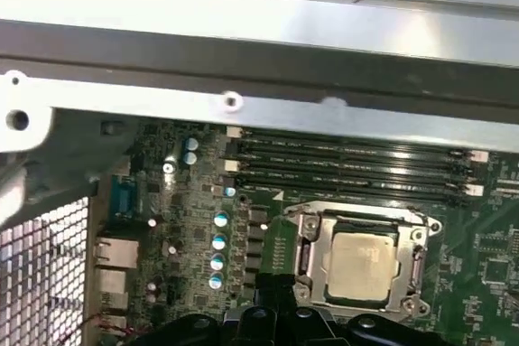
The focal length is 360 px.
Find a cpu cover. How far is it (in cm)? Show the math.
Position in the image: (407, 258)
Opposite edges: (295, 256), (422, 266)
Apparent size = √((422 - 295)² + (266 - 256)²) = 127 px
Physical size ≈ 8.1 cm
Depth = focal length · physical size / apparent size = 360 · 8.1 / 127 = 23.0 cm
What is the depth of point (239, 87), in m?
0.08
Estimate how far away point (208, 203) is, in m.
0.23
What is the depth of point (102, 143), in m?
0.15
